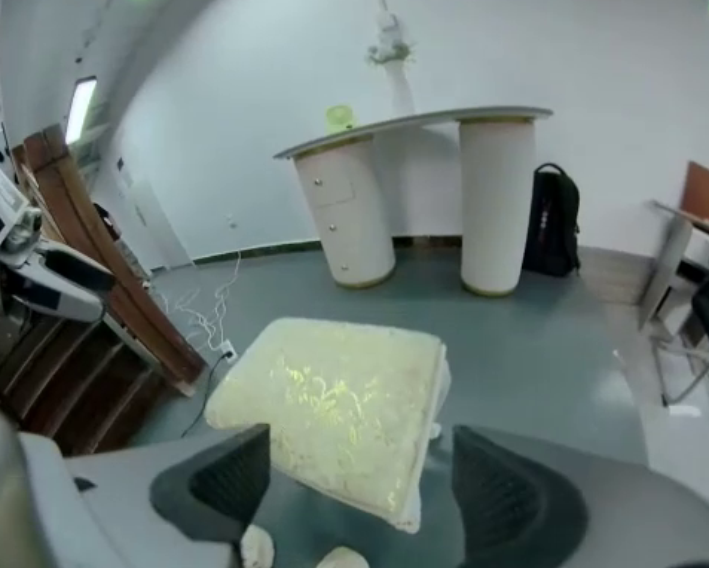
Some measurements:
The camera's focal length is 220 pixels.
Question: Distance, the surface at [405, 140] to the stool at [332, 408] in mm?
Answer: 1355

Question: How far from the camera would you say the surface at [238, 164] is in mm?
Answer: 1613

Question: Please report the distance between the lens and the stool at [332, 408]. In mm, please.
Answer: 262

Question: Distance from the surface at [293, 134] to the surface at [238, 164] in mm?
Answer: 584

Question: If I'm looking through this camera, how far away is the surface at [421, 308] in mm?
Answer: 1010

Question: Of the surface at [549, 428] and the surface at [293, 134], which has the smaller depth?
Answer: surface at [549, 428]

